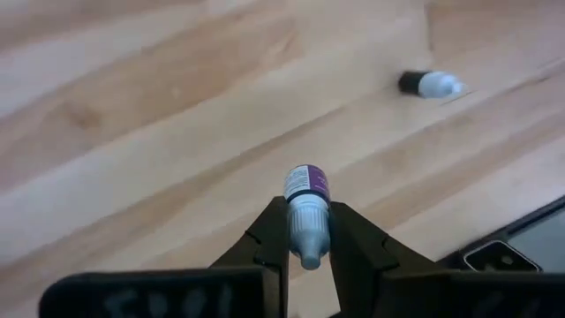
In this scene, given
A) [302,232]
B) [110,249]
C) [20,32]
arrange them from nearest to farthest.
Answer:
[302,232]
[20,32]
[110,249]

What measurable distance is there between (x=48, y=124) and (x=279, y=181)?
0.154 m

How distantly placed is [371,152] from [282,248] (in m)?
0.178

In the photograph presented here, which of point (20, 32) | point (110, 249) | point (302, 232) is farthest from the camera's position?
point (110, 249)

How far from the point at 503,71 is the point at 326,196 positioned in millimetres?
223

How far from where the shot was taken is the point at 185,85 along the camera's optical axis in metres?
0.185

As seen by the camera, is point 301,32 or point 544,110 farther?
point 544,110

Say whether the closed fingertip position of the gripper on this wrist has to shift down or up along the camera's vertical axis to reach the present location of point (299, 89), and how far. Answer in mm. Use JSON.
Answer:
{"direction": "up", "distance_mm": 70}

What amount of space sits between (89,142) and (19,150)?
40 millimetres

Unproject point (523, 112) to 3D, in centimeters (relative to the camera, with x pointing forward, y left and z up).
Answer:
(24.8, -20.9, 4.3)

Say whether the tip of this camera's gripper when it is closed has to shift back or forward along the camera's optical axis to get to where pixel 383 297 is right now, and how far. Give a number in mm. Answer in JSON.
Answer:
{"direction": "back", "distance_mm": 51}

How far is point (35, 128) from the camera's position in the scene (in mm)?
175

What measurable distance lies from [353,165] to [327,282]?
0.376ft

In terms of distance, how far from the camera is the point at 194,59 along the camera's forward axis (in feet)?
0.595

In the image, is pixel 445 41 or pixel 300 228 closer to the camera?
pixel 300 228

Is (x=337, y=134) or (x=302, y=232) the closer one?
(x=302, y=232)

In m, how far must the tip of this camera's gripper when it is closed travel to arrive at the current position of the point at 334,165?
0.121

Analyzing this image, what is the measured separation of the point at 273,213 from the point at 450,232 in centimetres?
25.4

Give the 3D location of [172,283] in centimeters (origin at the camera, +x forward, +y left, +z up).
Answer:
(3.5, 1.4, -1.5)

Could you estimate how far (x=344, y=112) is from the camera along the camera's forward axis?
0.214 m

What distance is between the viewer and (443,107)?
0.753 ft

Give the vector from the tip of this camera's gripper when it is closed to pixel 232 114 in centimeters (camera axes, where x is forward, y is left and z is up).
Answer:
(8.8, 4.6, 5.2)

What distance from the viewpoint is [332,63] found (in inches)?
7.87

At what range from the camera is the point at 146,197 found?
0.667ft

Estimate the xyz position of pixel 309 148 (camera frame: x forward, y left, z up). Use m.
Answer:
(0.217, -0.018, 0.010)

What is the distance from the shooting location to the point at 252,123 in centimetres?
20.2

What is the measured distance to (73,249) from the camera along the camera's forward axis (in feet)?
0.670
